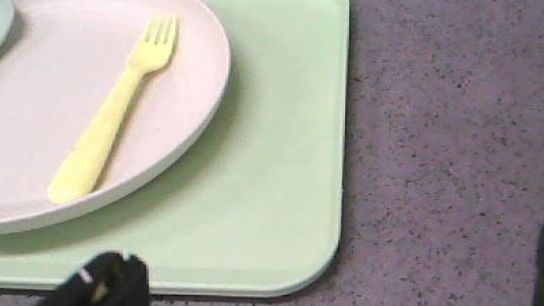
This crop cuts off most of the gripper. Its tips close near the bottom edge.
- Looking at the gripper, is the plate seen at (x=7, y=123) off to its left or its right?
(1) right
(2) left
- (2) left
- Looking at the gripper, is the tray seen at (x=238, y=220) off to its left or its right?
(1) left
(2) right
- (1) left
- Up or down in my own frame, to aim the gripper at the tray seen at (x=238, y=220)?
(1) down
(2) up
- (1) down
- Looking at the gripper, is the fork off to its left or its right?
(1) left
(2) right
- (1) left
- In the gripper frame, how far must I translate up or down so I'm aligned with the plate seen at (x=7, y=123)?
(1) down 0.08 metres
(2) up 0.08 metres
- (1) down 0.08 metres
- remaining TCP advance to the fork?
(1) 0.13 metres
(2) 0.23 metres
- (2) 0.23 metres
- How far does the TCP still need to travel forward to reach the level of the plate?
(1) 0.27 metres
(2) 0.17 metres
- (1) 0.27 metres
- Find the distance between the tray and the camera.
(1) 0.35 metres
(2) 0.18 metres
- (1) 0.35 metres
